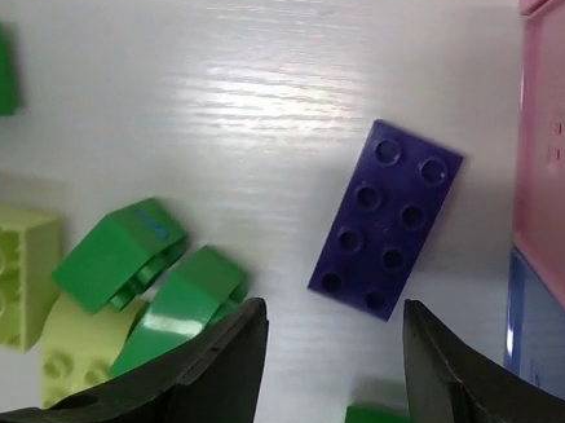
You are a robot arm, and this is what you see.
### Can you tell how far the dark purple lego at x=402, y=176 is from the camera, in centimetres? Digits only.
16.6

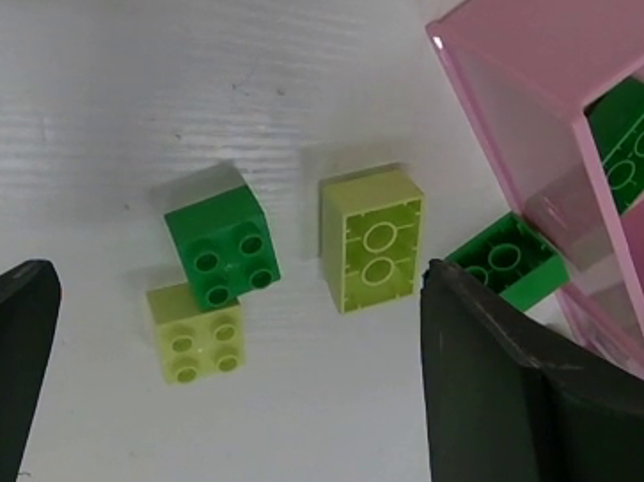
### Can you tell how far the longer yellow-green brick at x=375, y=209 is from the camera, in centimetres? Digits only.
24.3

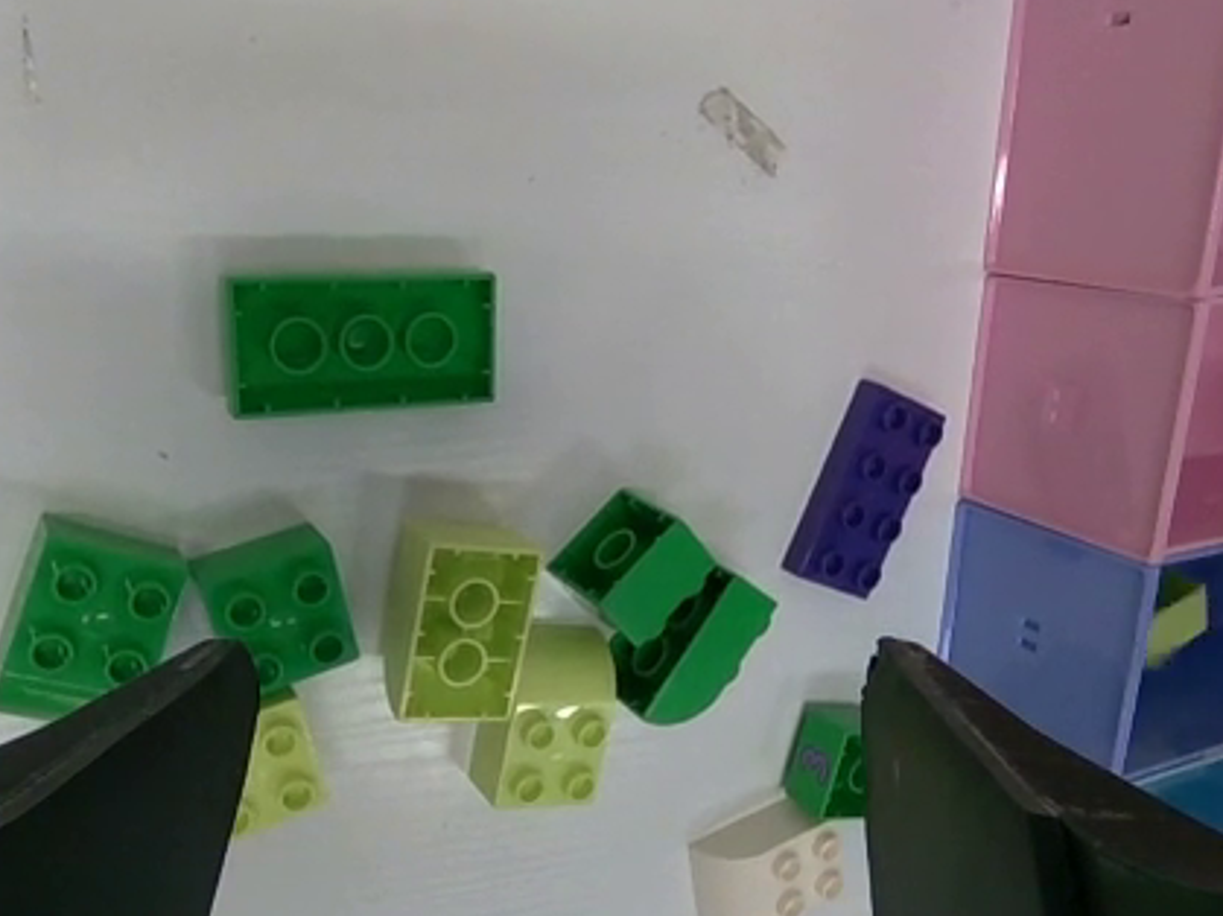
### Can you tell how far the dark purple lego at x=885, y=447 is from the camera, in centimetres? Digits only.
35.2

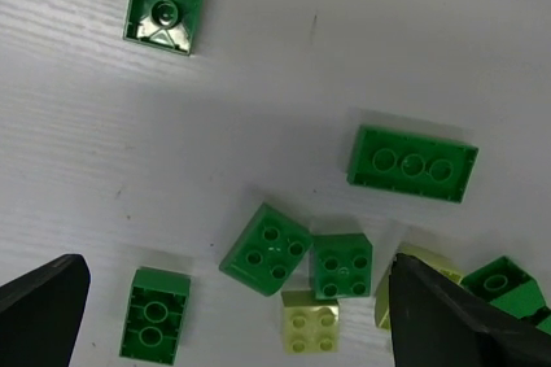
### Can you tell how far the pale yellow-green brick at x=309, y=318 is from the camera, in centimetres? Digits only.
28.8

